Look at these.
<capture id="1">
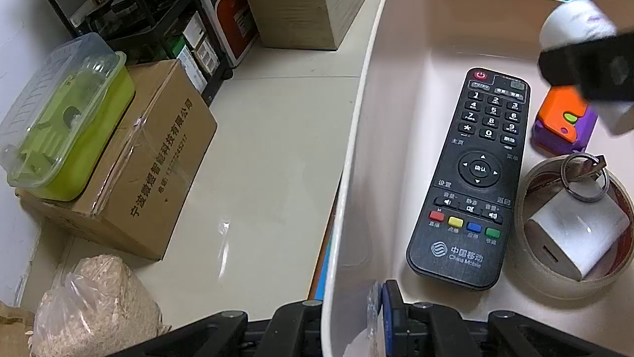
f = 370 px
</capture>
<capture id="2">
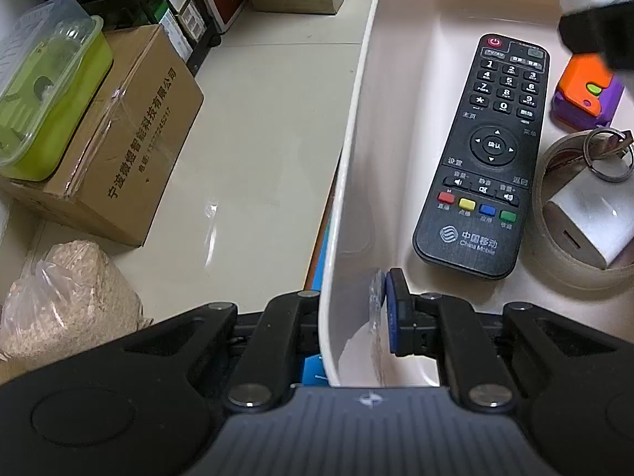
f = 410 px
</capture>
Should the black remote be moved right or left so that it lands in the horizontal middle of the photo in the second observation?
Left

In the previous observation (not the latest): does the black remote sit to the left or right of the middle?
Right

